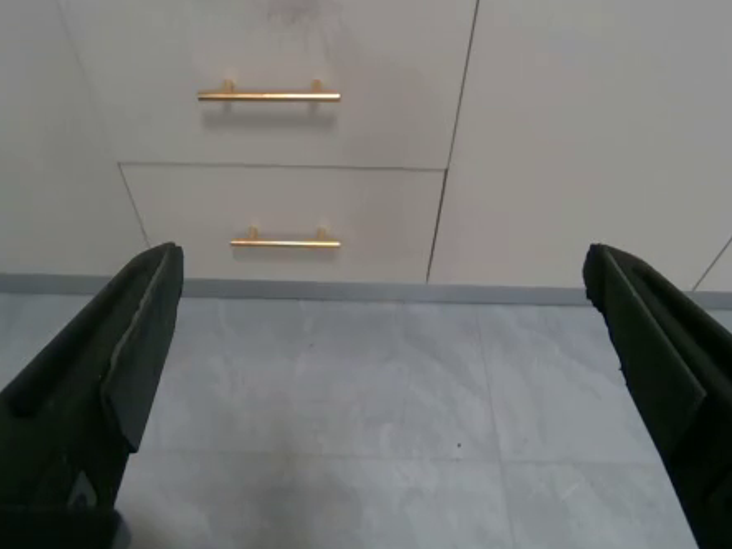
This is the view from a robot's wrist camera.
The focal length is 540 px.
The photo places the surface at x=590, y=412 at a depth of 0.845 m.
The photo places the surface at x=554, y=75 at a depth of 0.623 m.
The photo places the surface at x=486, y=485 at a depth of 0.771 m.
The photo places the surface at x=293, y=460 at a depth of 0.783 m.
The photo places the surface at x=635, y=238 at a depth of 0.822 m.
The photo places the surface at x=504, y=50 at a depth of 0.597 m.
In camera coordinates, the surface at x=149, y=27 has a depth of 0.558 m.
